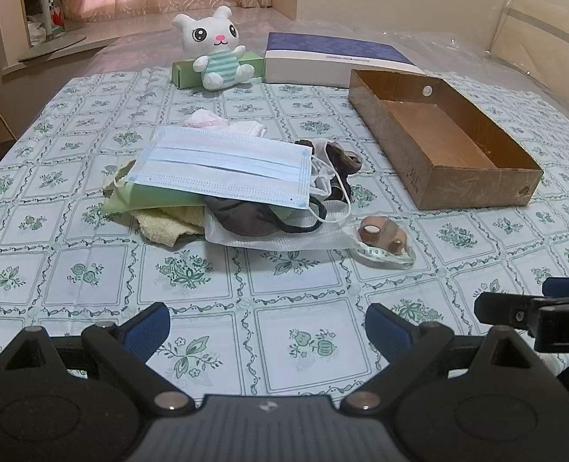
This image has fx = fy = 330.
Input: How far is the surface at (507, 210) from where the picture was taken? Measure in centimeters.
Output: It's about 39.3 centimeters away.
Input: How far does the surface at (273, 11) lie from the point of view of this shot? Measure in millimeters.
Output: Roughly 1587 millimeters.
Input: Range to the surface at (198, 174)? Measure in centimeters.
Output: Its depth is about 29.8 centimeters.
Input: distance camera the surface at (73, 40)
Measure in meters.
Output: The surface at (73, 40) sits about 1.167 meters away.
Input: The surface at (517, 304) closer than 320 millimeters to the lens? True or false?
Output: True
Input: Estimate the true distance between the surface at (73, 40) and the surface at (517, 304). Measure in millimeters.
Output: Approximately 1834 millimeters.
